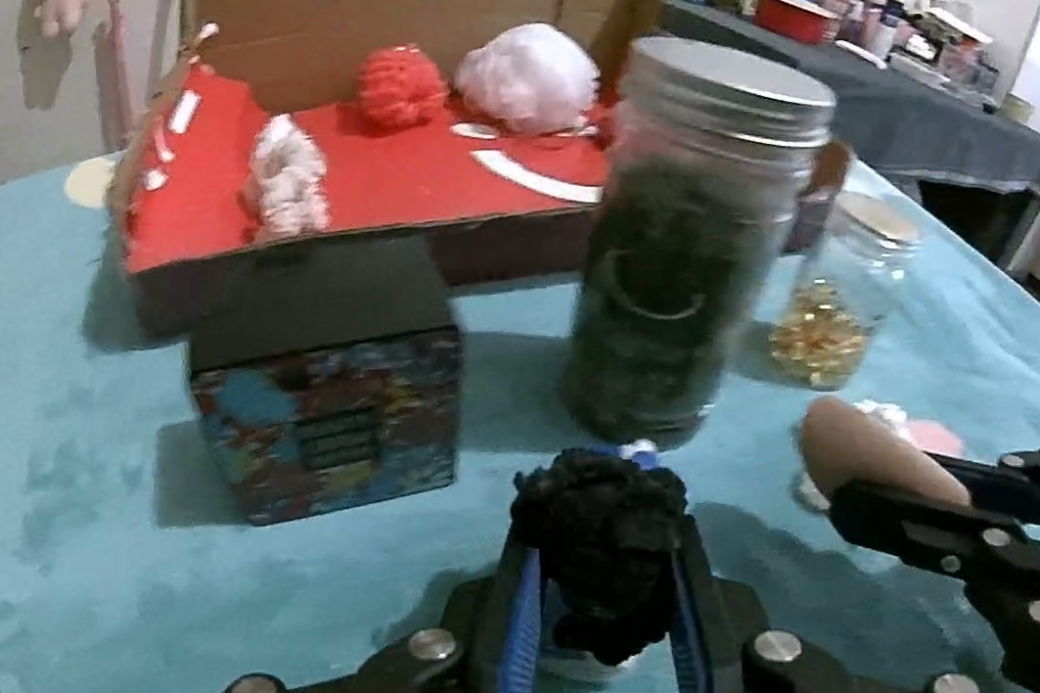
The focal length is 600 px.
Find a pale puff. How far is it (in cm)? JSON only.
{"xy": [525, 79], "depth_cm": 36.2}
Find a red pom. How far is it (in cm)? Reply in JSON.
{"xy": [394, 83], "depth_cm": 32.5}
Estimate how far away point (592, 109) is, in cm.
46.0
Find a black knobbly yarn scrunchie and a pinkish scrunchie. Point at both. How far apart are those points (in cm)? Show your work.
Black knobbly yarn scrunchie: pixel (603, 544), depth ≈ 10.3 cm
Pinkish scrunchie: pixel (288, 171), depth ≈ 23.2 cm
Gap in the image plane ≈ 18.7 cm
Depth gap = 23.2 - 10.3 = 12.9 cm
Total distance = sqrt(gap in the image plane^2 + depth gap^2) = sqrt(18.7^2 + 12.9^2) = 22.7 cm
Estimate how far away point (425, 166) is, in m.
0.32
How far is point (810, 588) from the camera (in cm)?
17.5
